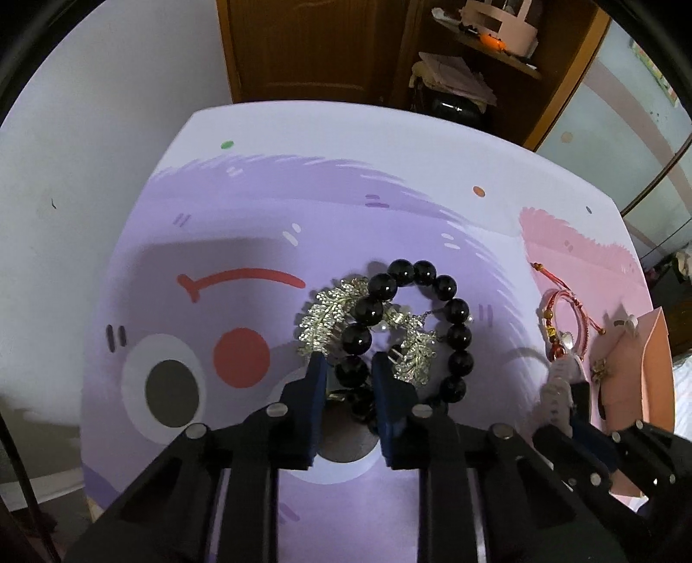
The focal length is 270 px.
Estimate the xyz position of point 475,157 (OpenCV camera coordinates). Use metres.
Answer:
(0.135, -0.140, 0.224)

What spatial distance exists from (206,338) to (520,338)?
20.4 cm

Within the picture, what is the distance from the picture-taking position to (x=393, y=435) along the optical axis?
0.234 ft

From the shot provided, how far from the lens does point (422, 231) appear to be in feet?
0.59

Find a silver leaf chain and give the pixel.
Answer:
(329, 312)

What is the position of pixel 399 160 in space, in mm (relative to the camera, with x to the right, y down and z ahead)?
(48, -116, 207)

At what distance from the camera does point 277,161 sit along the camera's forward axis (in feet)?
0.64

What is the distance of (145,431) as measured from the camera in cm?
11.3

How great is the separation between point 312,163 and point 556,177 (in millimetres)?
315

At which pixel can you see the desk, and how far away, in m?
[303,199], 0.181 m

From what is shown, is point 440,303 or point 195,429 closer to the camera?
point 195,429

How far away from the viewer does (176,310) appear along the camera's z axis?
144 mm

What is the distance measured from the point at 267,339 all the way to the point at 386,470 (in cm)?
9.9

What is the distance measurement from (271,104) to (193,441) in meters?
0.31

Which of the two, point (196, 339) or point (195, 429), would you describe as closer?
point (195, 429)

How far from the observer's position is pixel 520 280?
174mm

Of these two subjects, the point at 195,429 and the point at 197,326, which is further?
the point at 197,326

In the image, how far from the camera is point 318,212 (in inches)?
7.00

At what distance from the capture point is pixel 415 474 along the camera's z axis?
0.12 m
